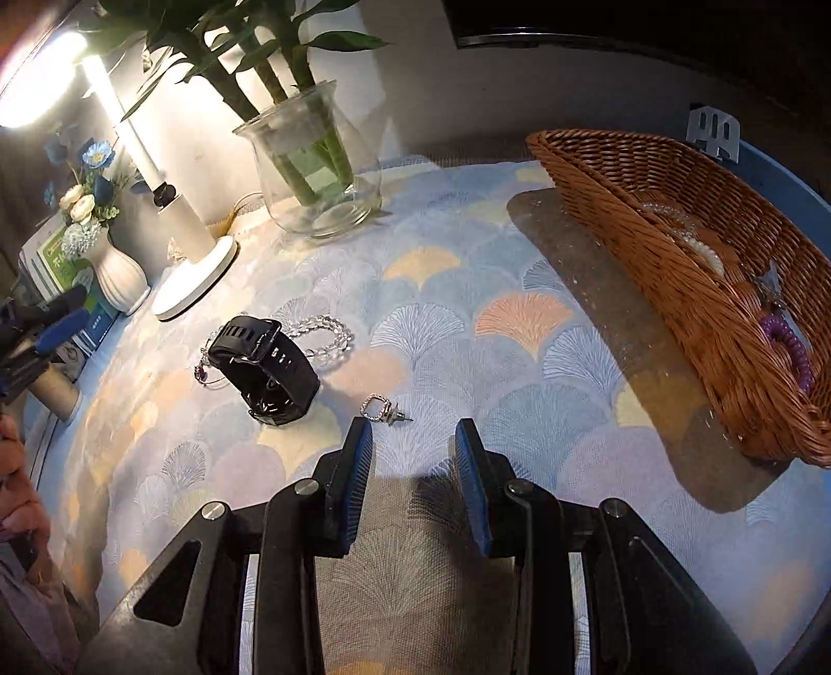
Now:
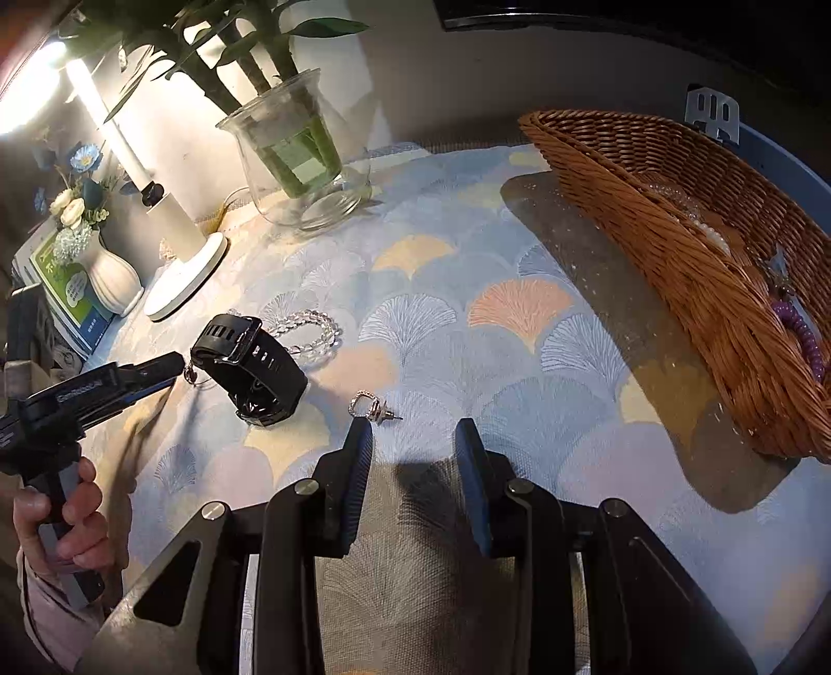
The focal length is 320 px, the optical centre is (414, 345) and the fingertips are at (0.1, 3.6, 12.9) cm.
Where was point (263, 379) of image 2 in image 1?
[280, 380]
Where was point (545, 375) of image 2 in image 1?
[547, 382]
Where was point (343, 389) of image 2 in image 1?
[355, 391]
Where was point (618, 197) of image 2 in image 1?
[618, 217]
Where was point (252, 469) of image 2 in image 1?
[263, 466]
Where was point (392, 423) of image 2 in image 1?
[403, 424]
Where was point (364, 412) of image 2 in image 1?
[373, 414]
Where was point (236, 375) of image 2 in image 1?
[250, 375]
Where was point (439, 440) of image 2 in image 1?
[446, 439]
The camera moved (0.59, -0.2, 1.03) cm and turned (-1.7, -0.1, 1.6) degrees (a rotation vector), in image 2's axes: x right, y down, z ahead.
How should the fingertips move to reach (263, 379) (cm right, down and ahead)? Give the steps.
Same point in image 1: (280, 380)
Lens distortion: too large to triangulate
Estimated depth ~ 14.0 cm
Right of the camera ~ -7.2 cm
Down from the camera ~ 1.6 cm
Offset = (right, down, depth) - fingertips = (-7.2, 1.6, 14.0) - (0.1, 3.6, 12.9) = (-7.3, -2.0, 1.1) cm
Would closing now pinch that exact spot? no
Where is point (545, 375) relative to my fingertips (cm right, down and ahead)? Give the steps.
Same point in image 1: (547, 382)
Lens distortion: small
Without the rotation = (547, 382) rotated by (1.7, 0.1, -1.6) degrees = (548, 369)
Shift in y = 369 - 375 = -6 px, too small to triangulate
Estimated depth ~ 13.9 cm
Right of the camera ~ 6.1 cm
Down from the camera ~ 1.4 cm
Offset = (right, down, depth) - fingertips = (6.1, 1.4, 13.9) - (0.1, 3.6, 12.9) = (6.0, -2.2, 1.0) cm
Would closing now pinch that exact spot? no
